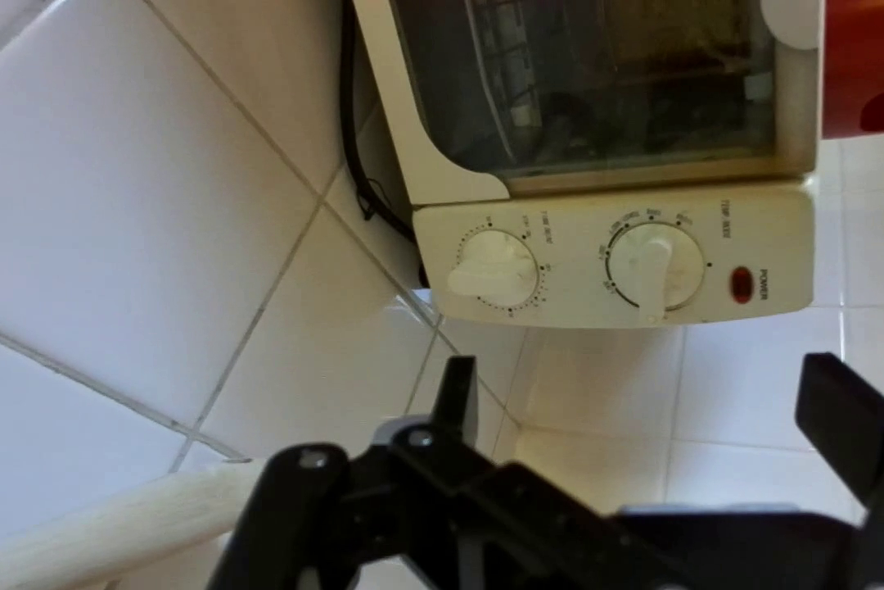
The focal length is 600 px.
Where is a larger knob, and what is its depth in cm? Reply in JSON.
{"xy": [493, 275], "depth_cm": 26.6}
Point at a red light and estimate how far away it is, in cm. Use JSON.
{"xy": [740, 275], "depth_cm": 24.1}
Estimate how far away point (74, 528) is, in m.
0.144
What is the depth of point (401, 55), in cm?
25.1
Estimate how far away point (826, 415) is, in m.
0.145
